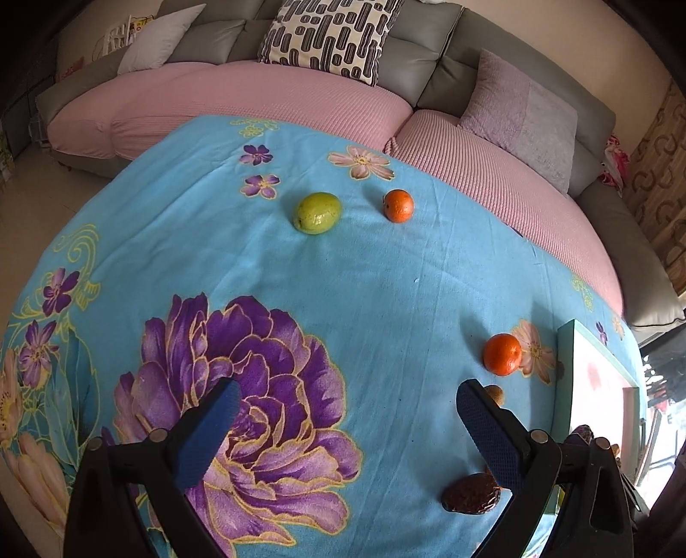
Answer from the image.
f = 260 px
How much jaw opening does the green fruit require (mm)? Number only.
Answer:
38
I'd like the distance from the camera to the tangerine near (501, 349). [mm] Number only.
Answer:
199
